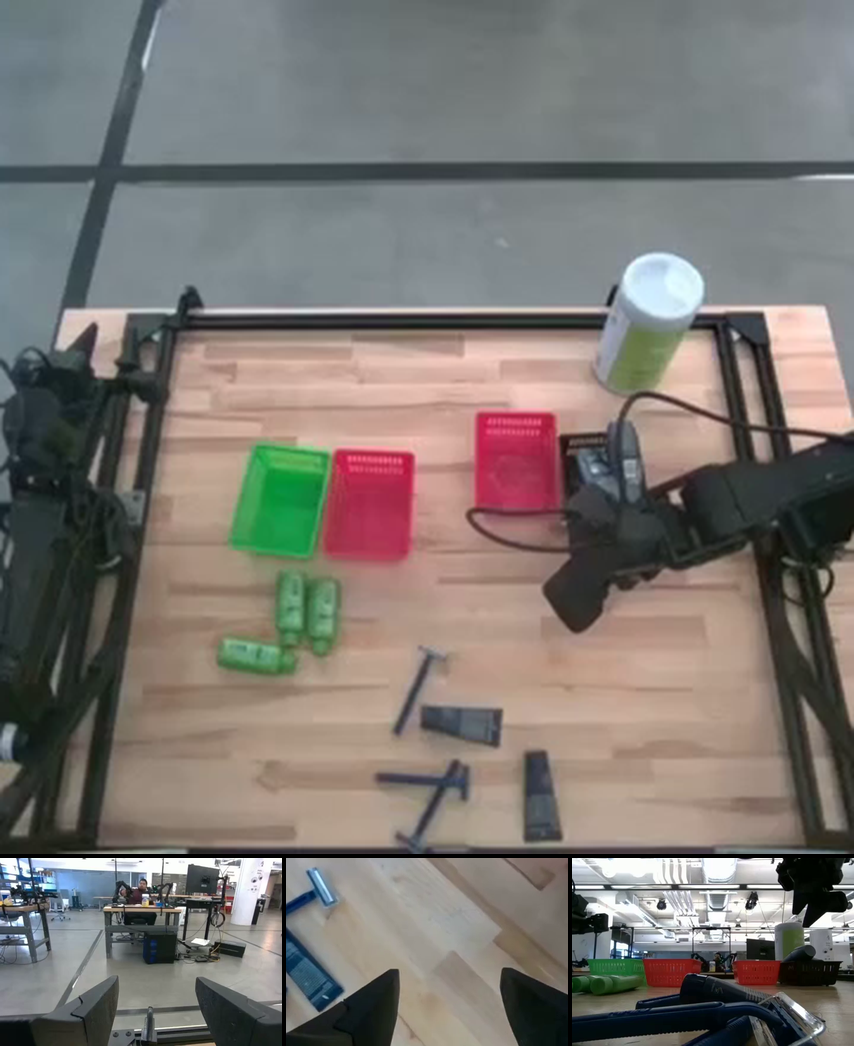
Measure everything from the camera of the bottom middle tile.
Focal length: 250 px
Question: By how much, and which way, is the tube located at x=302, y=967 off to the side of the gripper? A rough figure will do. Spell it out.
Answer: Fifteen centimetres left

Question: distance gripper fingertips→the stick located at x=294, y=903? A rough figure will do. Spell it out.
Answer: Twenty-four centimetres

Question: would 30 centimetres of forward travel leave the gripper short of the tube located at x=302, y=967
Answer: No

